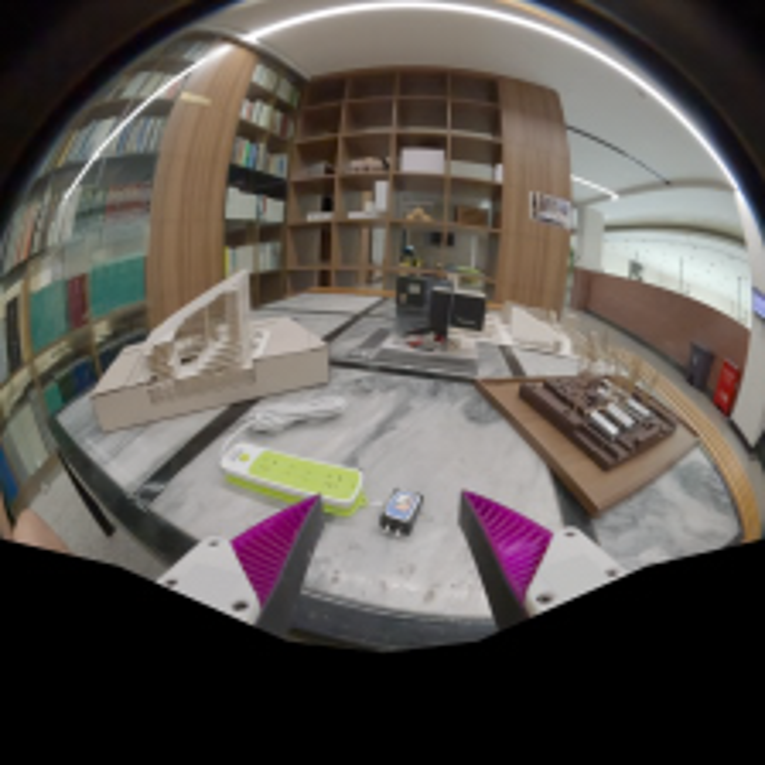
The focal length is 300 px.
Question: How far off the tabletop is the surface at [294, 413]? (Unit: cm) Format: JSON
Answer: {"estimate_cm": 2.2}

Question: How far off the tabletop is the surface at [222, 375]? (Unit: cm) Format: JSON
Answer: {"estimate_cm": 6.6}

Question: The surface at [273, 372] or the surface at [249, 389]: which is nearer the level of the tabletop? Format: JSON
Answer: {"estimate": "surface at [249, 389]"}

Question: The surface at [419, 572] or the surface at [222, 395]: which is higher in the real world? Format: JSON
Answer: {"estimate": "surface at [222, 395]"}

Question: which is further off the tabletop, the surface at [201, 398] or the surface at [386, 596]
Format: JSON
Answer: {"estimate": "surface at [201, 398]"}

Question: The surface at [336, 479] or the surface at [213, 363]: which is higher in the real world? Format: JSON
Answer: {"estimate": "surface at [213, 363]"}

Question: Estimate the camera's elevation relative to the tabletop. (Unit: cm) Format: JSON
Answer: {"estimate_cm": 28.9}

